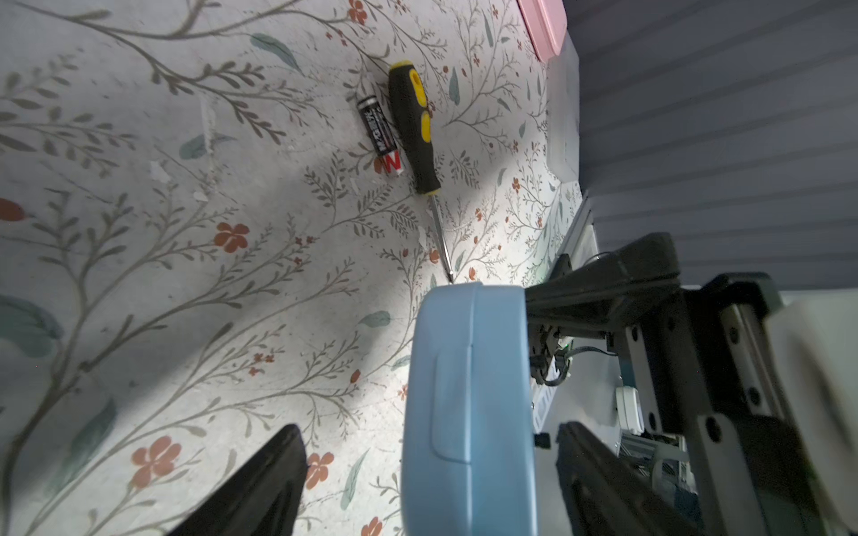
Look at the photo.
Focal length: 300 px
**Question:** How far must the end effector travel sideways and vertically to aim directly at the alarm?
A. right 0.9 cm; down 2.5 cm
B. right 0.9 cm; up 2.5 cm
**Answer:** B

